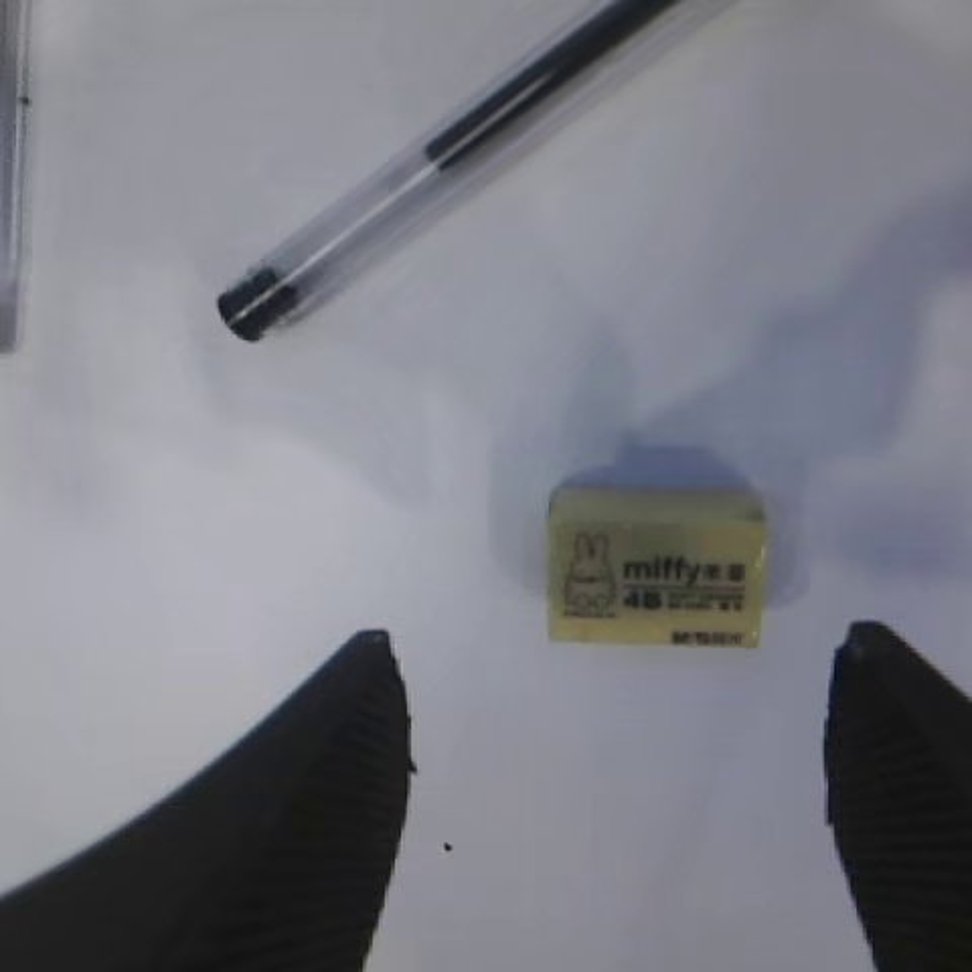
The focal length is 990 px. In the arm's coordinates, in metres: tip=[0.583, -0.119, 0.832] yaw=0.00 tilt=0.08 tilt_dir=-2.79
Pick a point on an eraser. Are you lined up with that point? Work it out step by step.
Eraser: pixel (657, 570)
Going straight down, the gripper lands at: (619, 548)
Error right in the picture: about 0.005 m
Error up in the picture: about -0.003 m
Picture right, in the arm's axes = (cos(yaw), sin(yaw)) = (cos(0.00), sin(0.00)) = (1.000, 0.000)
Picture up, in the arm's axes = (-sin(yaw), cos(yaw)) = (0.000, 1.000)
Move = error right * picture right + error up * picture up = 0.005 * (1.000, 0.000) + (-0.003) * (0.000, 1.000) = (0.005, -0.003) m
Target = tip + move = (0.583, -0.119) + (0.005, -0.003) = (0.588, -0.122) m
Distance to move = sqrt(0.005^2 + (-0.003)^2) = 0.006 m
Lined up (within 0.02 m)? 0.006 < 0.02, so yes
